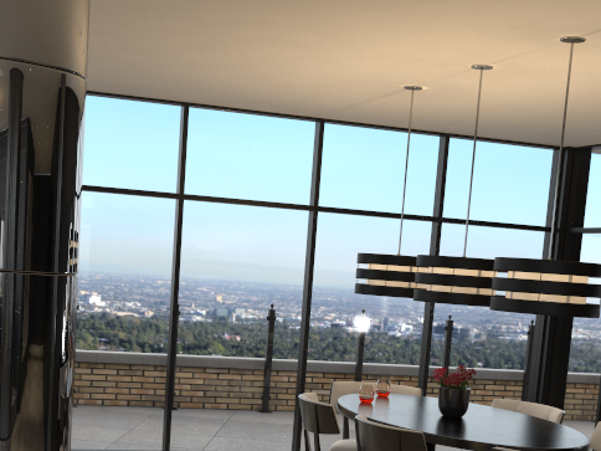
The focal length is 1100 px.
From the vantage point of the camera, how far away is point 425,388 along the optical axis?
9253 mm

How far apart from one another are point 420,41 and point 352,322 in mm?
3669

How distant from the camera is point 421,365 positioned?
30.5ft

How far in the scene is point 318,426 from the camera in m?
6.21

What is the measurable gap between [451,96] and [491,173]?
216 cm

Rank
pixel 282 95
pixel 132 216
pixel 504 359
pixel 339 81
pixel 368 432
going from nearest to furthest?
1. pixel 368 432
2. pixel 339 81
3. pixel 282 95
4. pixel 132 216
5. pixel 504 359

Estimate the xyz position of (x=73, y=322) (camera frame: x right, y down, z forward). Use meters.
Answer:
(-0.71, 0.30, 3.43)

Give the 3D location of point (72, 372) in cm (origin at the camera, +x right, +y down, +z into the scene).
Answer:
(-72, 46, 343)

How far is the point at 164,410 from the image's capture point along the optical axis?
858cm

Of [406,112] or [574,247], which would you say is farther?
[574,247]

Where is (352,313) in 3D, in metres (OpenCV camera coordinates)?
(0.43, 0.72, 9.10)

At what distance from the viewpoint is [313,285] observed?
29.5 ft

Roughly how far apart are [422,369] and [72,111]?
250 inches

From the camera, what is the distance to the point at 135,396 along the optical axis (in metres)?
8.51

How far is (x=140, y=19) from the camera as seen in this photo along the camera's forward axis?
5.81m

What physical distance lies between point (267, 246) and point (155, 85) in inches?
65.4

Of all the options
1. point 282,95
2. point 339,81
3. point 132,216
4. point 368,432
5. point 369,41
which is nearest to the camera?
point 368,432

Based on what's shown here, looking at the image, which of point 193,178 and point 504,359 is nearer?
point 193,178

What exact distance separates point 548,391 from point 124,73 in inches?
181

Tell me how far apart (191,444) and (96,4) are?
4170 millimetres

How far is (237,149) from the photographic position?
347 inches

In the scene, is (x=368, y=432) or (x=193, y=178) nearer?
(x=368, y=432)

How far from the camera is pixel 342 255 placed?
9076 mm
